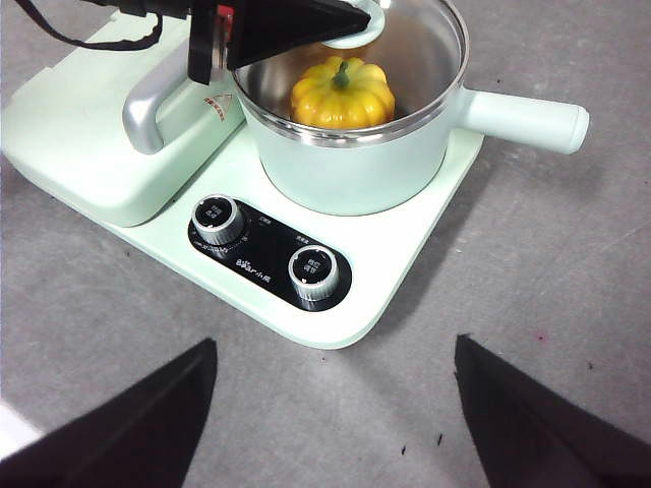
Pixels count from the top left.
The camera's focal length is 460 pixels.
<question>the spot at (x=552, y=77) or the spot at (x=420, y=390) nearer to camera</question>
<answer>the spot at (x=420, y=390)</answer>
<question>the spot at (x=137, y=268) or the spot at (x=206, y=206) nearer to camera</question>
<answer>the spot at (x=206, y=206)</answer>
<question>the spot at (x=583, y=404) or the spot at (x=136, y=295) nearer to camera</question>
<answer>the spot at (x=583, y=404)</answer>
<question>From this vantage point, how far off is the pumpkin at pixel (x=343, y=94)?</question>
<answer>13.3 inches</answer>
